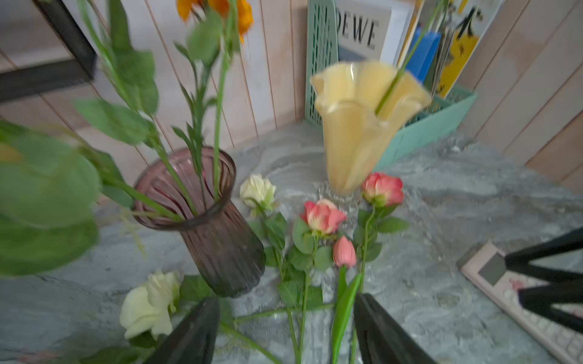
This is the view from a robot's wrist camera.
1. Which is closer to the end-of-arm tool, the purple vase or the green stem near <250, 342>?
The purple vase.
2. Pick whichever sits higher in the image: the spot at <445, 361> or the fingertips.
The fingertips.
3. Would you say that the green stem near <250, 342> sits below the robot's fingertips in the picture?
Yes.
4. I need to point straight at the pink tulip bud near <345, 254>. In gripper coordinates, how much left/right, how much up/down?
Right: 93 millimetres and down: 149 millimetres.
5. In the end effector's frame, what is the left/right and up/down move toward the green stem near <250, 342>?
Left: 50 millimetres and down: 222 millimetres.
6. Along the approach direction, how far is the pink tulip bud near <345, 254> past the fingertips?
About 181 millimetres.
